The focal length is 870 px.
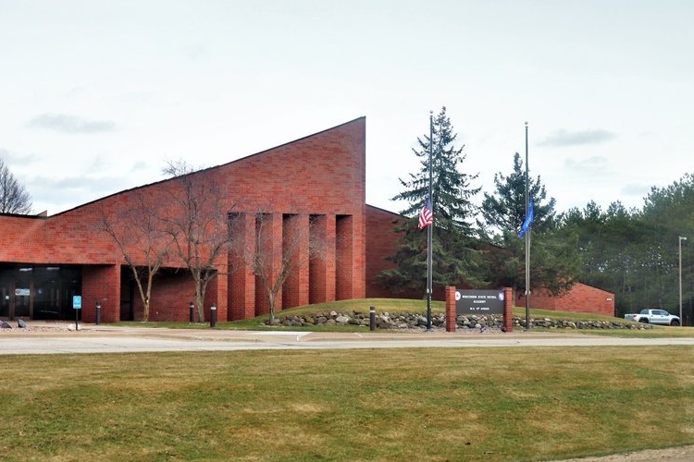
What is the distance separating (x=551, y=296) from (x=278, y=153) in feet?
82.4

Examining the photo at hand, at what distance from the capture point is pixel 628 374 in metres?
16.3

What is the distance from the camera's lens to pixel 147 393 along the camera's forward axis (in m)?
12.0

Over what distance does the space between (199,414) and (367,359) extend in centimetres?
578

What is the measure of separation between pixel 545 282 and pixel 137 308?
1130 inches

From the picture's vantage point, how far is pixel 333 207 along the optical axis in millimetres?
49840

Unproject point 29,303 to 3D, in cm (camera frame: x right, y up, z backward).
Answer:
(-1643, -376, -4511)

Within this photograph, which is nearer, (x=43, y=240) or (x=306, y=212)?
(x=43, y=240)

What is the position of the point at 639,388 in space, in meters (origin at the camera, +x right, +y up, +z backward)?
(5.17, -2.79, -15.22)

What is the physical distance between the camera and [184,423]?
35.8 feet

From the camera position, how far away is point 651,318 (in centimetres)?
6943

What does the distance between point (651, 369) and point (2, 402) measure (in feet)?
39.8

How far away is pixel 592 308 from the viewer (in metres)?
63.4

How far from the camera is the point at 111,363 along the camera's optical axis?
48.0 ft

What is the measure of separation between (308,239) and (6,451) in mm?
38132

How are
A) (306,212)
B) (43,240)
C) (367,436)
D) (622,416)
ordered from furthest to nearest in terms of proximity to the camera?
(306,212) → (43,240) → (622,416) → (367,436)

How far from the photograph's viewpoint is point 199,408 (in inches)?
453

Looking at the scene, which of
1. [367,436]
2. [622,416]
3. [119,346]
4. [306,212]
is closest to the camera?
[367,436]

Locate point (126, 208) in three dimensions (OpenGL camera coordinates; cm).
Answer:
(-1097, 113, -4333)

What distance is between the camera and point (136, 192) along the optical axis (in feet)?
143

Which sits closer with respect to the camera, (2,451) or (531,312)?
(2,451)

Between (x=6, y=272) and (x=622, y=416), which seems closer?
(x=622, y=416)

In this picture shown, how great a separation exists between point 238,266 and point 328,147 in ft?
28.0
